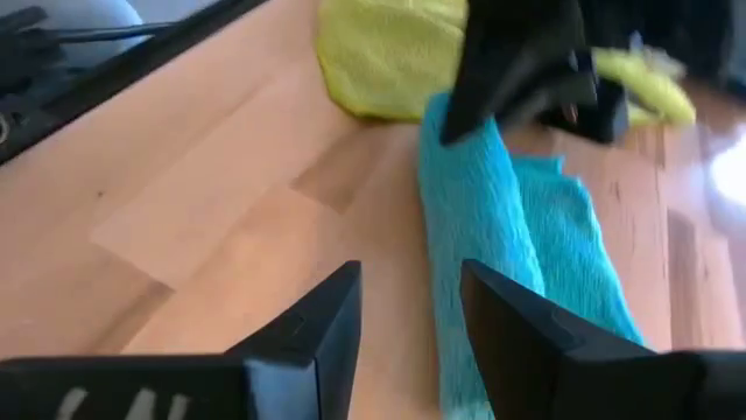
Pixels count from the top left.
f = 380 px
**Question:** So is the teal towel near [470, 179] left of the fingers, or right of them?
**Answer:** Right.

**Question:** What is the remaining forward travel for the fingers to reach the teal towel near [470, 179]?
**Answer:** 0.071 m.

